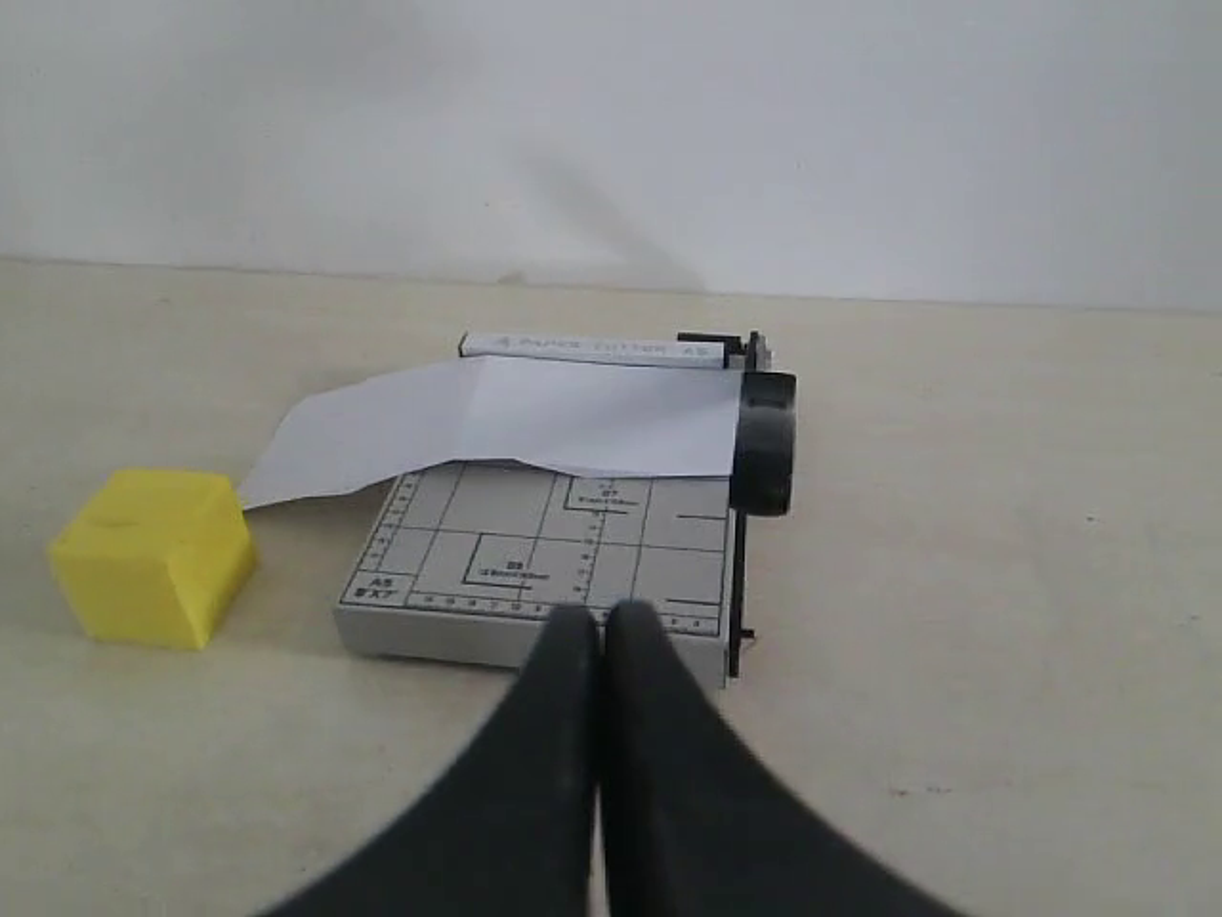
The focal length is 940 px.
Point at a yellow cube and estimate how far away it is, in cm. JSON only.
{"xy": [155, 558], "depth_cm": 43.3}
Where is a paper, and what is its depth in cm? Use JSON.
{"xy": [575, 419], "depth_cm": 53.3}
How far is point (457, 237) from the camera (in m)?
0.74
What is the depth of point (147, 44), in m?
0.69
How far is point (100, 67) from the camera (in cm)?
70.3
